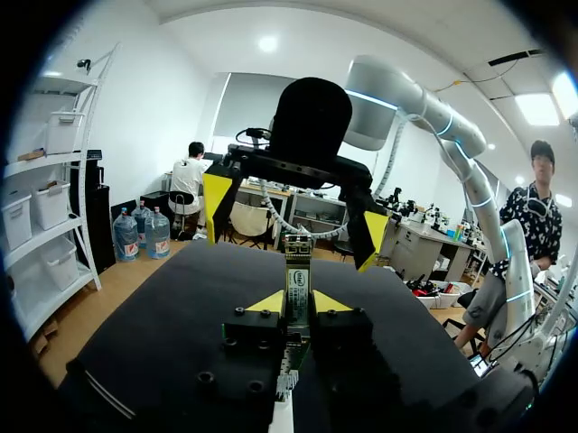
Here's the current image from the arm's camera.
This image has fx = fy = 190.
The optical module seen at 298,275 is at a depth of 0.1 meters.
The distance between the lens and pixel 191,156 is 1.9 meters.
The actual distance between pixel 290,264 and pixel 278,62 is close to 3.0 meters.
Pixel 190,294 sits 0.3 meters from the camera.
In the depth comparison of pixel 290,264 and pixel 167,179, the closer one is pixel 290,264.
Seen from the camera, pixel 192,138 lies at a depth of 2.6 meters.
From the lens, pixel 425,137 is about 2.6 meters away.
